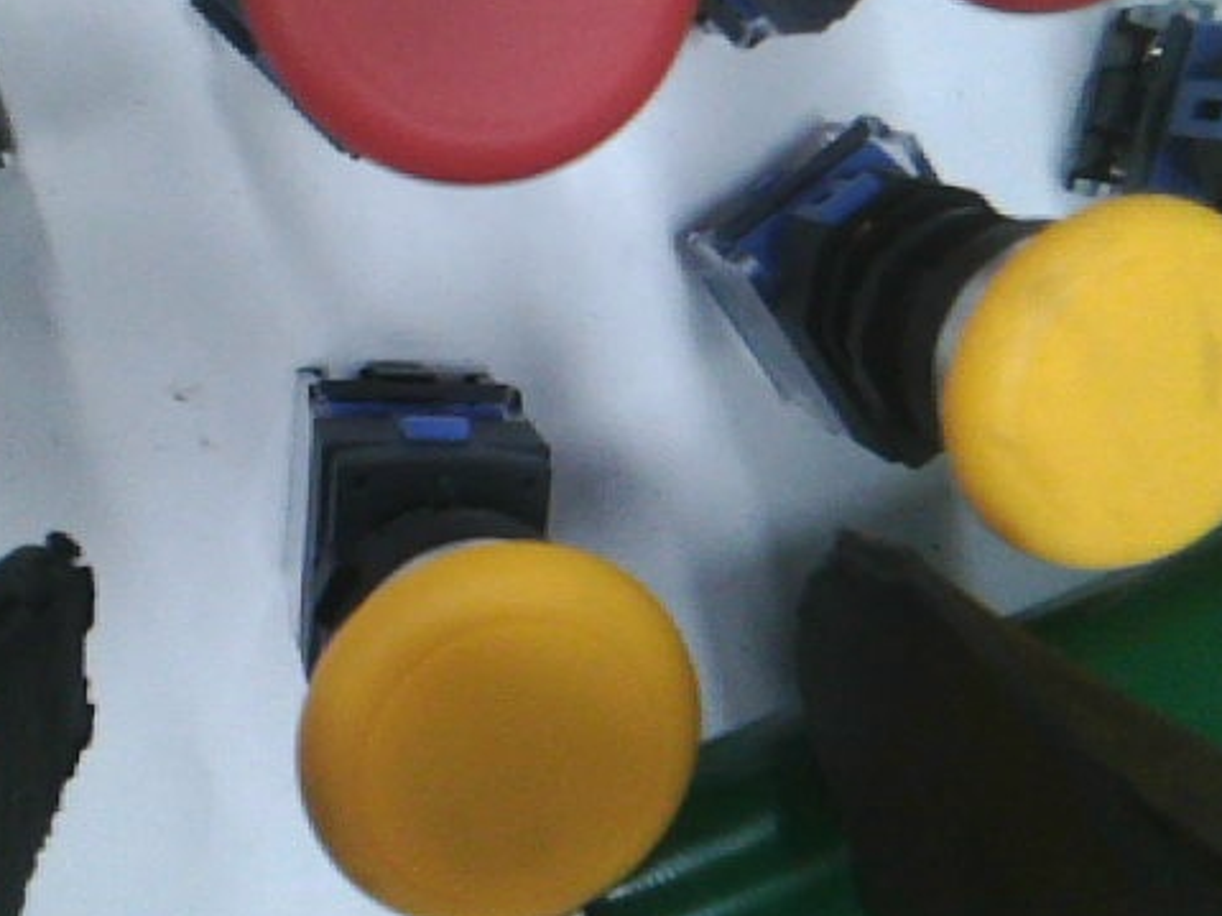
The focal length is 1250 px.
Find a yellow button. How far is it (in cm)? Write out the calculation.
Pixel: (501, 718)
Endpoints: (302, 734), (697, 734)
Size in the image = 697 - 302 = 395 px
Real size ~ 3.7 cm
Distance = focal length * real size / size in the image = 1250 * 3.7 / 395 = 11.7 cm
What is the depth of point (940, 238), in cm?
14.6
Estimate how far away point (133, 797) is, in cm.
19.0
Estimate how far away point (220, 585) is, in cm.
18.6
